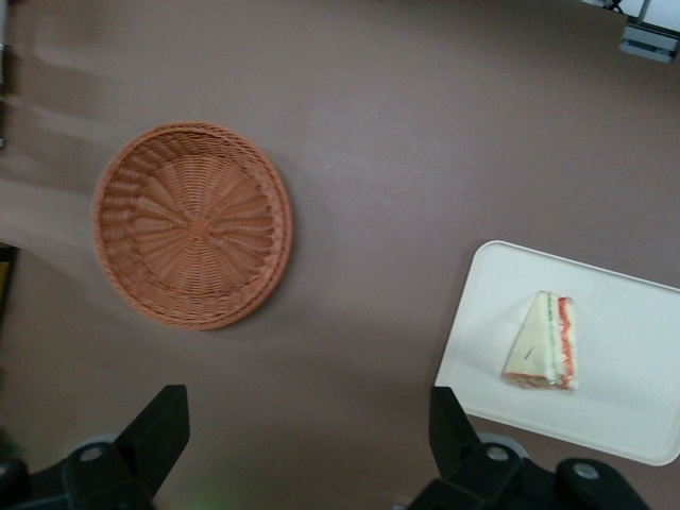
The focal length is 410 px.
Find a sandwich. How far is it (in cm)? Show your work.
Location: (544, 342)
Edges: (539, 388), (544, 291)
Size in the image = √((544 − 539)² + (388 − 291)²) = 97 px
True size ≈ 14.0 cm
Depth = focal length × true size ÷ size in the image = 410 × 14.0 ÷ 97 = 59.2 cm
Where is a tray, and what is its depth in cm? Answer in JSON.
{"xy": [638, 393], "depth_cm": 61.3}
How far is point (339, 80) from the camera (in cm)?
60.2
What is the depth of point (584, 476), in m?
0.09
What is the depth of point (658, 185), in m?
0.58
